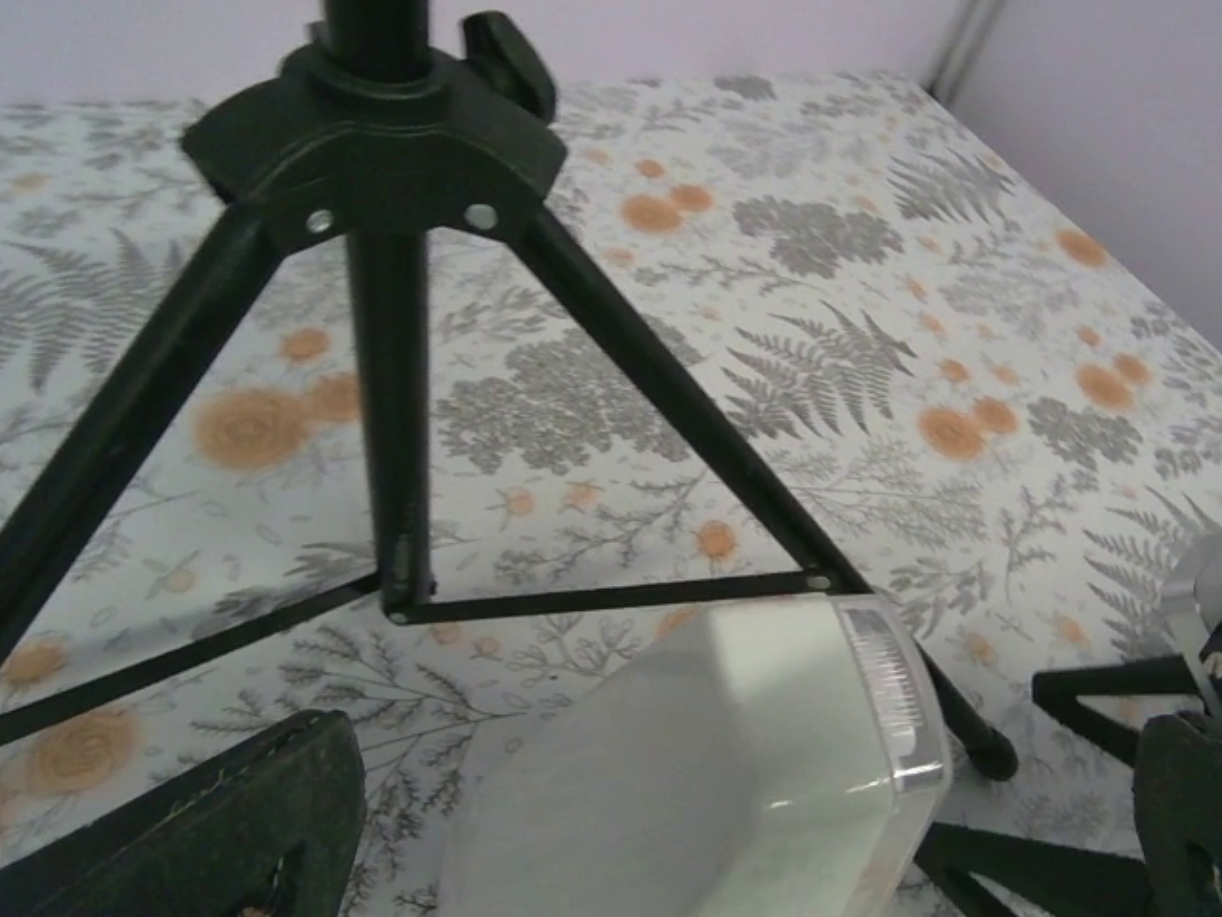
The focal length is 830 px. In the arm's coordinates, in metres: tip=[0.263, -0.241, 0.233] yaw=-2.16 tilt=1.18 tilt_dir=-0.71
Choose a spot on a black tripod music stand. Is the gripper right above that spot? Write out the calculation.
Black tripod music stand: pixel (390, 144)
Spot straight below the gripper: (659, 877)
Offset right in the image ~ -0.069 m
Offset up in the image ~ 0.108 m
Image right, in the arm's axes = (cos(yaw), sin(yaw)) = (cos(-2.16), sin(-2.16)) = (-0.556, -0.831)
Image up, in the arm's axes = (-sin(yaw), cos(yaw)) = (0.831, -0.556)
Move = offset right * image right + offset up * image up = -0.069 * (-0.556, -0.831) + 0.108 * (0.831, -0.556) = (0.128, -0.003) m
New position = tip + move = (0.263, -0.241) + (0.128, -0.003) = (0.391, -0.244) m
Distance to move = sqrt(0.128**2 + (-0.003)**2) = 0.128 m
Lined up (within 0.02 m)? 0.128 >= 0.02, so no
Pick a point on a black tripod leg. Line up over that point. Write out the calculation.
Black tripod leg: pixel (20, 572)
Spot straight below the gripper: (659, 877)
Offset right in the image ~ -0.123 m
Offset up in the image ~ 0.048 m
Image right, in the arm's axes = (cos(yaw), sin(yaw)) = (cos(-2.16), sin(-2.16)) = (-0.556, -0.831)
Image up, in the arm's axes = (-sin(yaw), cos(yaw)) = (0.831, -0.556)
Move = offset right * image right + offset up * image up = -0.123 * (-0.556, -0.831) + 0.048 * (0.831, -0.556) = (0.108, 0.076) m
New position = tip + move = (0.263, -0.241) + (0.108, 0.076) = (0.371, -0.165) m
Distance to move = sqrt(0.108**2 + 0.076**2) = 0.132 m
Lined up to begin with (within 0.02 m)? 0.132 >= 0.02, so no
